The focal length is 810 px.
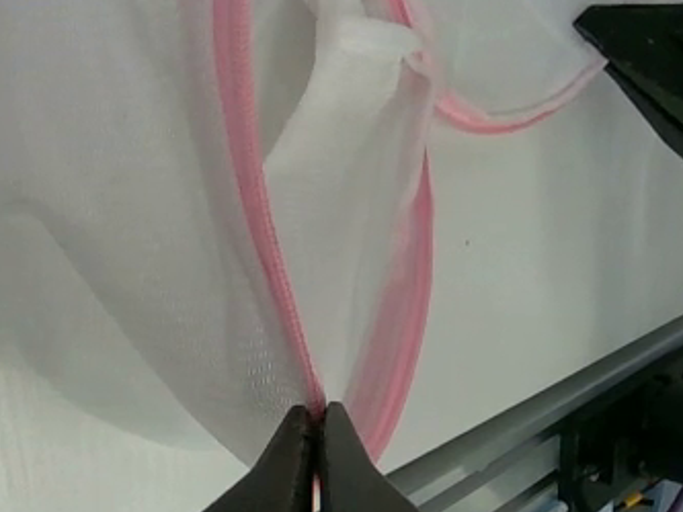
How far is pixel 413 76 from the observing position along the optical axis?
1.008ft

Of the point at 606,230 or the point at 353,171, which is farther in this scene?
the point at 606,230

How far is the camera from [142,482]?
0.811 feet

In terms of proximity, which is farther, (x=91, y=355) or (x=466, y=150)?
(x=466, y=150)

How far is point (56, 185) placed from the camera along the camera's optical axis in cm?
21.3

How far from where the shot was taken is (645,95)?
357mm

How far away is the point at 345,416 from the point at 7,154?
0.120m

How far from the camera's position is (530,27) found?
364 mm

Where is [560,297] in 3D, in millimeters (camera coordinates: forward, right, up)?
(432, 117, -23)

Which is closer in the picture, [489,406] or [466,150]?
[466,150]

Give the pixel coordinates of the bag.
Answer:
[124, 195]

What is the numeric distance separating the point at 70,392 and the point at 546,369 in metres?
0.281

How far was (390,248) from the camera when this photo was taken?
31.7cm

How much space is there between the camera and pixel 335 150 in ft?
0.930

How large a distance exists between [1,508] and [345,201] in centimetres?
15.2

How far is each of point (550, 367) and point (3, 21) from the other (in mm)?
330

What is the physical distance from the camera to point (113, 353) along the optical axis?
23.4cm

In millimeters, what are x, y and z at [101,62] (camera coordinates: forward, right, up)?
(216, -64, 51)
